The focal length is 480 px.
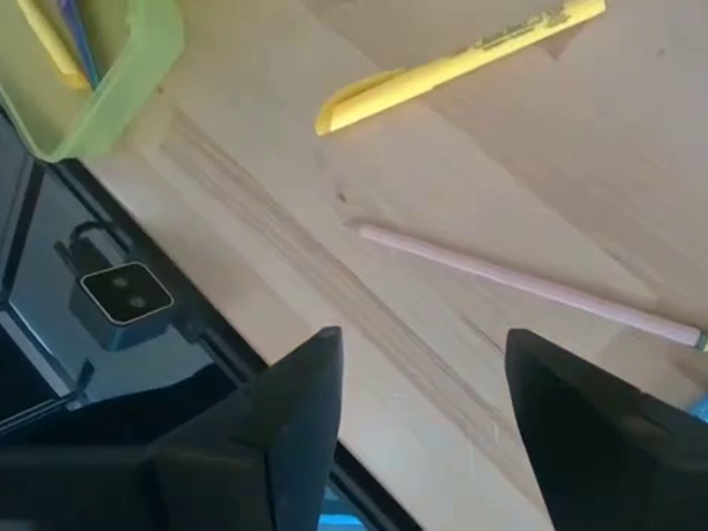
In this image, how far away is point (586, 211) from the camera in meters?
0.19

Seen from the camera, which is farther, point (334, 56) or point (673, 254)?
point (334, 56)

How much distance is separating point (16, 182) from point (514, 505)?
43.4cm

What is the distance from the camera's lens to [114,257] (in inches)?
13.38

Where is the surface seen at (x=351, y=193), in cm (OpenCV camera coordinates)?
(-0.1, -3.7, 24.7)

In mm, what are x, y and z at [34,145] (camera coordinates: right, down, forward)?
(-203, -77, 313)

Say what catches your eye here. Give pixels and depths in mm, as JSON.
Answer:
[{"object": "wood-coloured pencil", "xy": [545, 292], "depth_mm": 209}]

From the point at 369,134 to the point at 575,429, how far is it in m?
0.19

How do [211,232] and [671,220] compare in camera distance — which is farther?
[211,232]

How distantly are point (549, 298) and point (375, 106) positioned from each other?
12.0cm

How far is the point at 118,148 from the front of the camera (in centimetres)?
32.9

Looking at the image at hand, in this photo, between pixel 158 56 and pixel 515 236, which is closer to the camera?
pixel 515 236

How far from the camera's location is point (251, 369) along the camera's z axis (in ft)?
1.01

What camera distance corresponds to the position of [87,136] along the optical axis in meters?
0.30

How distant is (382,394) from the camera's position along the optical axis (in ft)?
0.88

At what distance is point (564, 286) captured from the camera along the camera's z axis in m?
0.20

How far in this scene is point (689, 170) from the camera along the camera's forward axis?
0.17m

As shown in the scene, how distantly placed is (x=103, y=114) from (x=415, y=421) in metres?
0.26
